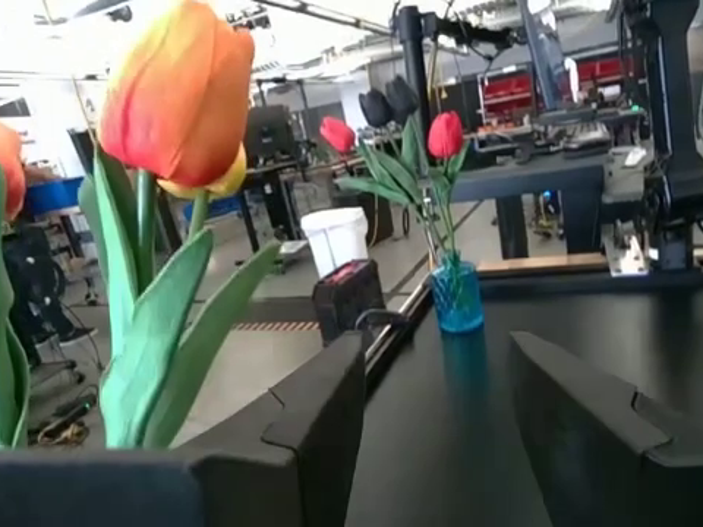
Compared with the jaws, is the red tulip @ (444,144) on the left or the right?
right
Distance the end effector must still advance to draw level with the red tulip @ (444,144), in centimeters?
approx. 38.7 centimeters
